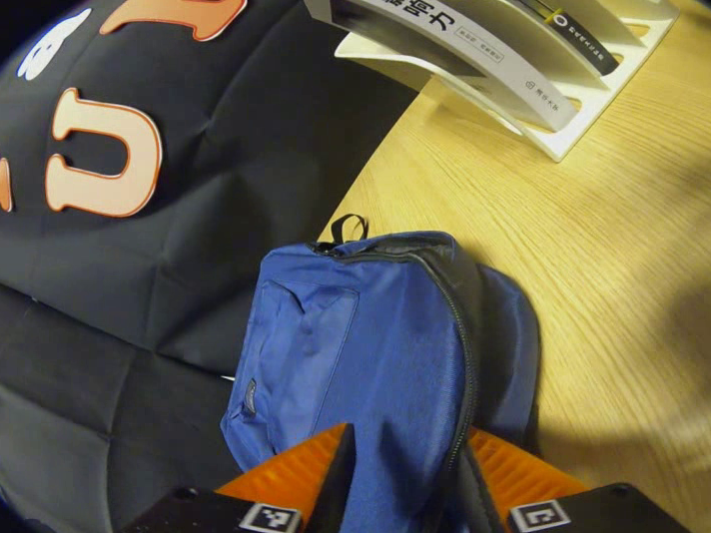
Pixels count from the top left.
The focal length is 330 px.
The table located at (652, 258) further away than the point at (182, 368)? No
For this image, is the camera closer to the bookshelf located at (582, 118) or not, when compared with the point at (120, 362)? Yes
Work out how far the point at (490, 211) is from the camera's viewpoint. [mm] 255 mm
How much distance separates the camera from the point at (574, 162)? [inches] 7.1 in
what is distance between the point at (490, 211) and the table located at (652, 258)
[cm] 15.3 cm
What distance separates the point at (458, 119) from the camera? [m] 0.369 m
